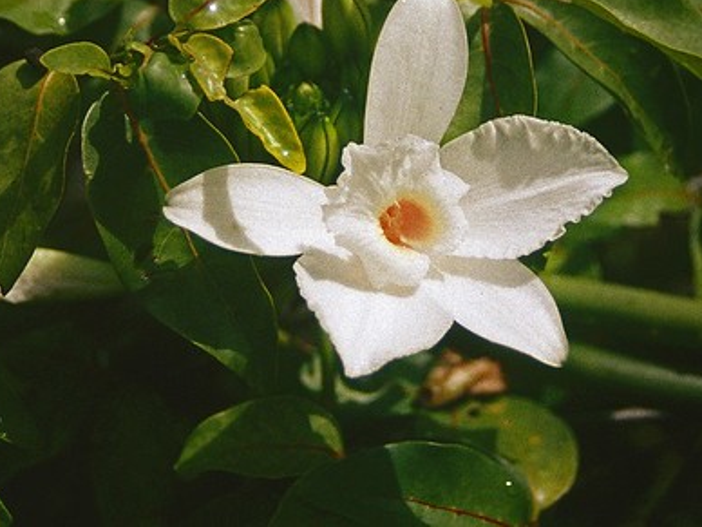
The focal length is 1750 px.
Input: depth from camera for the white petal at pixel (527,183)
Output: 31.2 cm
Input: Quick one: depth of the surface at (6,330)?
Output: 35.8 cm
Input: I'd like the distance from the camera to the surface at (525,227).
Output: 30.9 cm
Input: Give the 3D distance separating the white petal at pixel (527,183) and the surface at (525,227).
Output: 0.8 cm
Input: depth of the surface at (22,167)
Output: 30.9 cm
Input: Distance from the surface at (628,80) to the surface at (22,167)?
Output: 11.4 cm
